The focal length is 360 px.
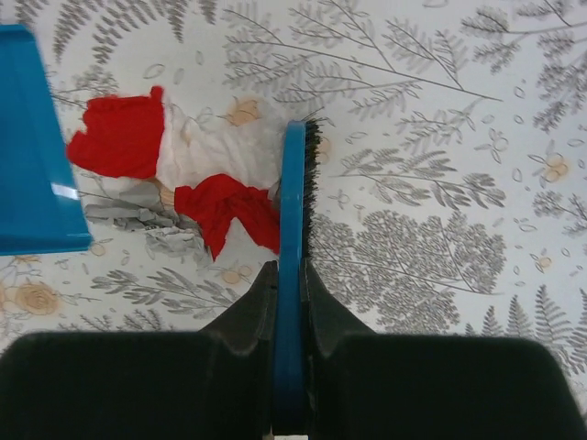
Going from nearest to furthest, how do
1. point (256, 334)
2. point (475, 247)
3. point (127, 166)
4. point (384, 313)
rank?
point (256, 334)
point (127, 166)
point (475, 247)
point (384, 313)

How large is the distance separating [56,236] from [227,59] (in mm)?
157

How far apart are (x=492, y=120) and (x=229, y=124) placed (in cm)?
15.2

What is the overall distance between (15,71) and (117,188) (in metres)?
0.078

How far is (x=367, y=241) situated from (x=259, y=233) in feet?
0.232

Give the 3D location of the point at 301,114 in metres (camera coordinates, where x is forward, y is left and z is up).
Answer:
(0.204, -0.004, 0.062)

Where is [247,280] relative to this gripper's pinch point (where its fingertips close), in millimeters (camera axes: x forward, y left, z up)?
(98, 31, -20)

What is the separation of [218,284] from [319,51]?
15.9 cm

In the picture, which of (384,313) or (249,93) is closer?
(249,93)

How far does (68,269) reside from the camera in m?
0.242

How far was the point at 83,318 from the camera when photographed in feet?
0.847

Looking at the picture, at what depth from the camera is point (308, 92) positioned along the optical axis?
0.199 m

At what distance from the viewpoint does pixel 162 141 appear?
20.8 cm

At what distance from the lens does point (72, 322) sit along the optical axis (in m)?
0.259

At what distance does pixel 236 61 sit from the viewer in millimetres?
192

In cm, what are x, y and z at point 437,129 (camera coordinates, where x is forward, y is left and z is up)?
(20.8, -8.4, 5.5)

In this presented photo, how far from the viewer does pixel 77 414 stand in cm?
3.0

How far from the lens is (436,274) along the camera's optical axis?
247 millimetres

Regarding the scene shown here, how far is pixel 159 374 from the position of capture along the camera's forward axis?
0.105ft

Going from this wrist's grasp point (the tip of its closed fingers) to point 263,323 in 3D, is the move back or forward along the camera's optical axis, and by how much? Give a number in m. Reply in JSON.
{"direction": "back", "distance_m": 0.065}

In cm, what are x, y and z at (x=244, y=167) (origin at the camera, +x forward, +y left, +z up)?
(21.6, 3.0, 3.4)

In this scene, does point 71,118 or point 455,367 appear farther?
point 71,118

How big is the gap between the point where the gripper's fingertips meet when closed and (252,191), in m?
0.085

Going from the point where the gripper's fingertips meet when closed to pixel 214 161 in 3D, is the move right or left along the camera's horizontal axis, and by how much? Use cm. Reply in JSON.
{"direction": "left", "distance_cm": 4.6}

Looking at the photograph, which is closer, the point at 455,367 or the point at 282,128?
the point at 455,367

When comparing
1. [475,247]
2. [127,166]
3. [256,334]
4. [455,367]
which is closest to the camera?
[455,367]

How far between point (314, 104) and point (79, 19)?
0.129 m
